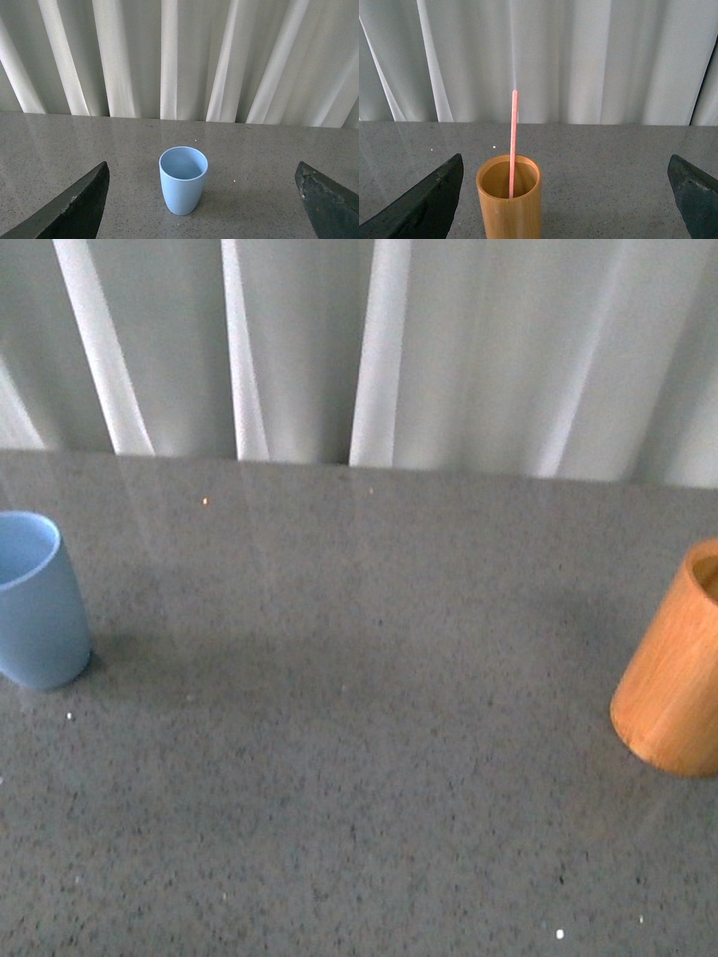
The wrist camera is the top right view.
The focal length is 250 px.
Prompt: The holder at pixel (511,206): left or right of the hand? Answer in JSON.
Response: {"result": "left"}

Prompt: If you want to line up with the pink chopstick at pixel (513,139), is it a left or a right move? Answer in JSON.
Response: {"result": "left"}

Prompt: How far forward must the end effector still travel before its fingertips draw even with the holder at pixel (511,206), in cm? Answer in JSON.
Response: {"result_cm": 11.2}

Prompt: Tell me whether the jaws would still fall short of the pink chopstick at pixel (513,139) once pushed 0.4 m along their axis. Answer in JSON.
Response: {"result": false}

